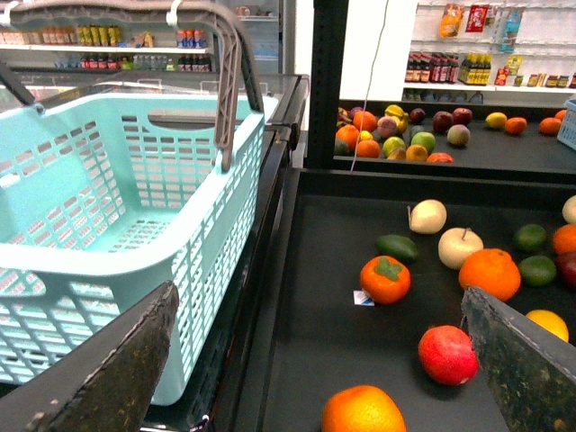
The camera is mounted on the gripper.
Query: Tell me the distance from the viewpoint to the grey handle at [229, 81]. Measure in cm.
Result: about 25.5 cm
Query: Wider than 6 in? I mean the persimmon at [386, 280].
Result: no
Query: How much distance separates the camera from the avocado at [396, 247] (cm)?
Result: about 71.7 cm
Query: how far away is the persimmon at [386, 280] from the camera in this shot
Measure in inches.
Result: about 24.1 in
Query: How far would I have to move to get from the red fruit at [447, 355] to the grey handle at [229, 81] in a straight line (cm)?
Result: about 44.8 cm
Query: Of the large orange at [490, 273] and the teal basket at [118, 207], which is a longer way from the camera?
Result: the large orange
